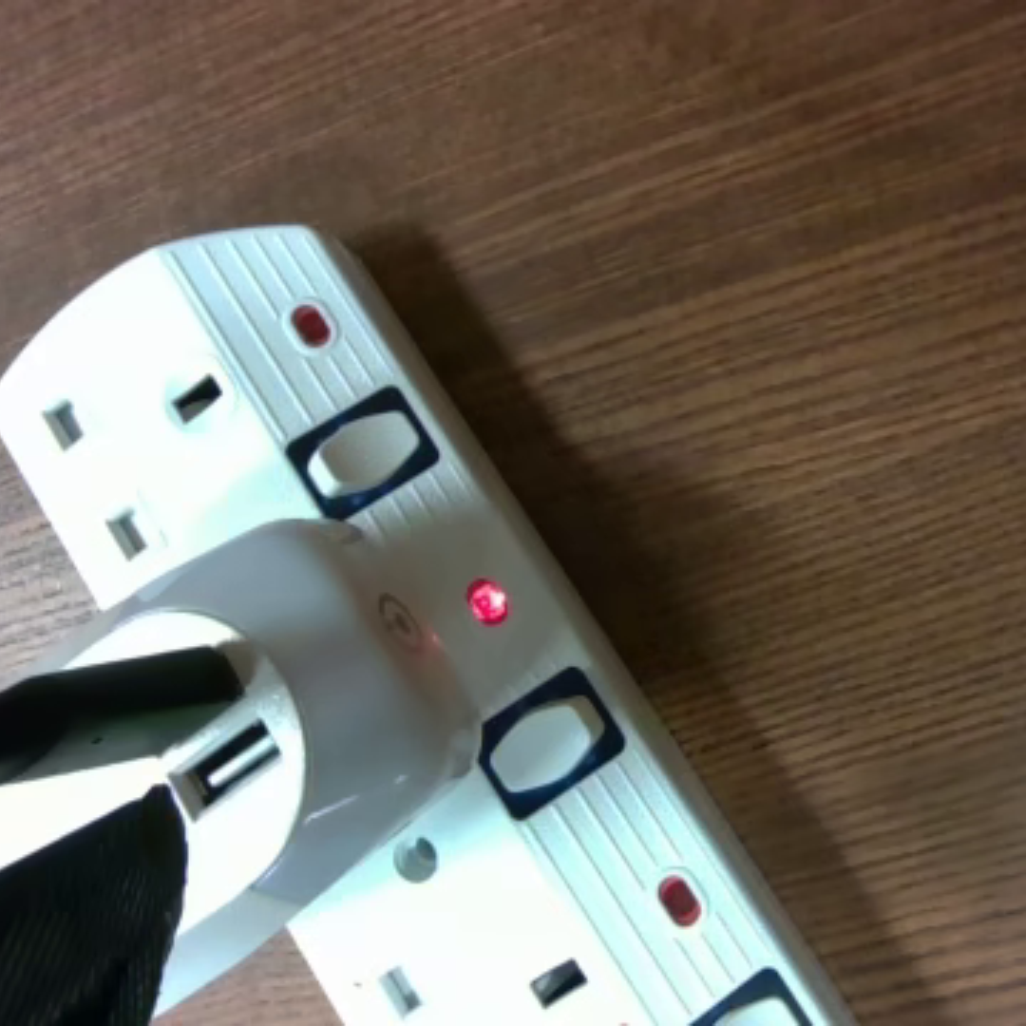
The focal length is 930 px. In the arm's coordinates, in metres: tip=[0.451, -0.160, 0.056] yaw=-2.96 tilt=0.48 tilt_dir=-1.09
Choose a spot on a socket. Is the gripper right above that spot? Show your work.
Socket: pixel (579, 853)
Going straight down, the gripper lands at: (686, 725)
Error right in the picture ≈ -0.015 m
Error up in the picture ≈ -0.016 m
Picture right, in the arm's axes = (cos(yaw), sin(yaw)) = (cos(-2.96), sin(-2.96)) = (-0.984, -0.181)
Picture up, in the arm's axes = (-sin(yaw), cos(yaw)) = (0.181, -0.984)
Move = error right * picture right + error up * picture up = -0.015 * (-0.984, -0.181) + (-0.016) * (0.181, -0.984) = (0.012, 0.018) m
Goal = tip + move = (0.451, -0.160) + (0.012, 0.018) = (0.463, -0.142) m
Distance to move = sqrt(0.012^2 + 0.018^2) = 0.022 m
Lined up (within 0.02 m)? 0.022 >= 0.02, so no
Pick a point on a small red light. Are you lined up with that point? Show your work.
Small red light: pixel (488, 602)
Going straight down, the gripper lands at: (686, 725)
Error right in the picture ≈ -0.031 m
Error up in the picture ≈ 0.022 m
Picture right, in the arm's axes = (cos(yaw), sin(yaw)) = (cos(-2.96), sin(-2.96)) = (-0.984, -0.181)
Picture up, in the arm's axes = (-sin(yaw), cos(yaw)) = (0.181, -0.984)
Move = error right * picture right + error up * picture up = -0.031 * (-0.984, -0.181) + 0.022 * (0.181, -0.984) = (0.034, -0.016) m
Goal = tip + move = (0.451, -0.160) + (0.034, -0.016) = (0.485, -0.176) m
Distance to move = sqrt(0.034^2 + (-0.016)^2) = 0.038 m
Lined up (within 0.02 m)? 0.038 >= 0.02, so no
